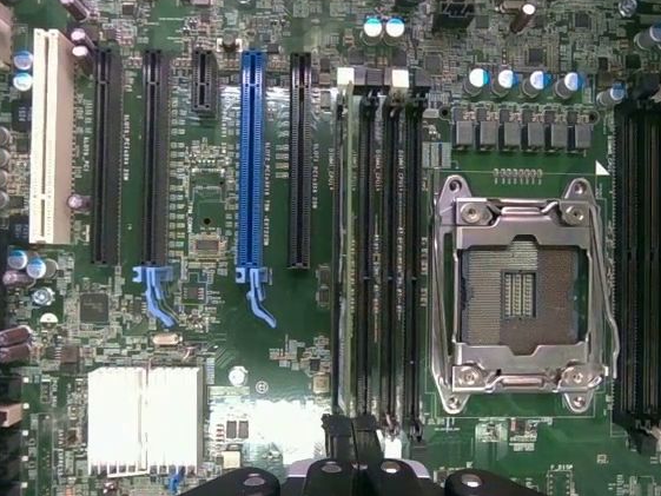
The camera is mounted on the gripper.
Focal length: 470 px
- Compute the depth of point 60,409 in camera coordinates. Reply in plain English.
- The camera is 7.7 inches from point 60,409.
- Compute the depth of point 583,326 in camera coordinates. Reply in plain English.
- Maybe 8.0 inches.
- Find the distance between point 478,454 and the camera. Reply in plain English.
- Point 478,454 sits about 7.9 inches away.
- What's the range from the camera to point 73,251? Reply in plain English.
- 7.8 inches.
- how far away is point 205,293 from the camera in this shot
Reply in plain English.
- Its depth is about 7.9 inches.
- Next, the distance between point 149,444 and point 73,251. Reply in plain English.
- About 3.5 inches.
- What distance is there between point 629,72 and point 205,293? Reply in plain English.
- That's roughly 8.4 inches.
